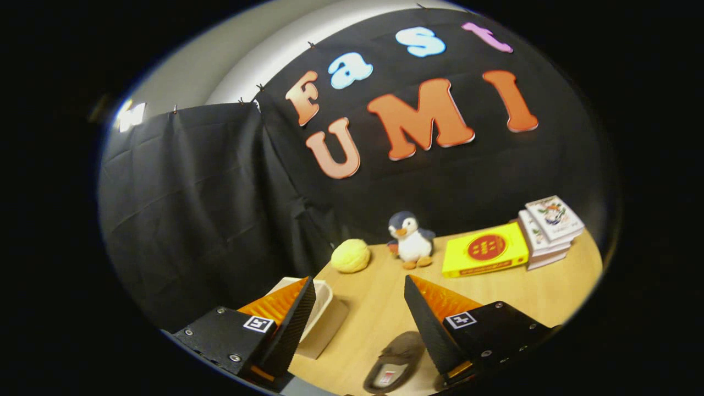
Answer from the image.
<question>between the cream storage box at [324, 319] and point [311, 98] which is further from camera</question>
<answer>point [311, 98]</answer>
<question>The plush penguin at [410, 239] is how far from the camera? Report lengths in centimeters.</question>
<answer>61.8</answer>
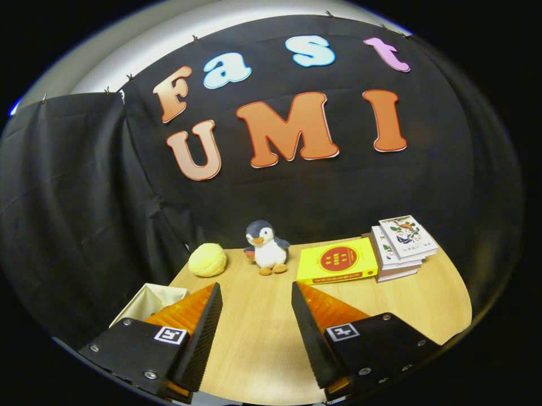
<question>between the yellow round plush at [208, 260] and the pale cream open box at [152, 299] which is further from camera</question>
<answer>yellow round plush</answer>
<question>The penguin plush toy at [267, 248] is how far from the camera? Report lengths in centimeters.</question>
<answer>63.7</answer>
